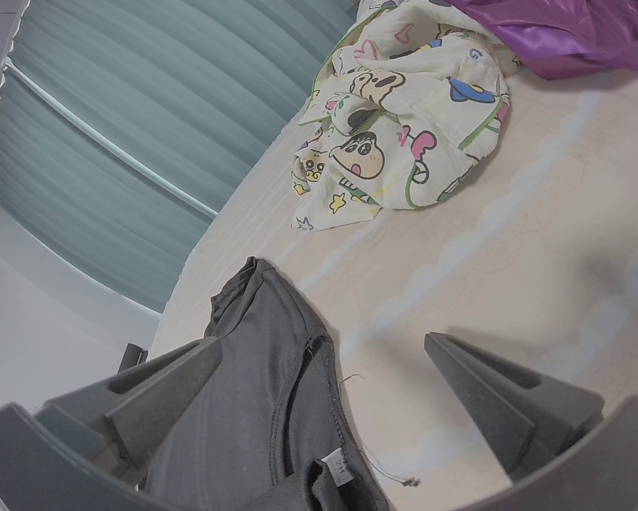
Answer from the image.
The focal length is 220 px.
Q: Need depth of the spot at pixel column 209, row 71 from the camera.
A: 38.5 inches.
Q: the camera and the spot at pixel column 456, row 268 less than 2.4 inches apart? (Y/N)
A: N.
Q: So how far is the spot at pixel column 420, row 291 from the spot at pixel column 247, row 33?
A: 61.5 inches.
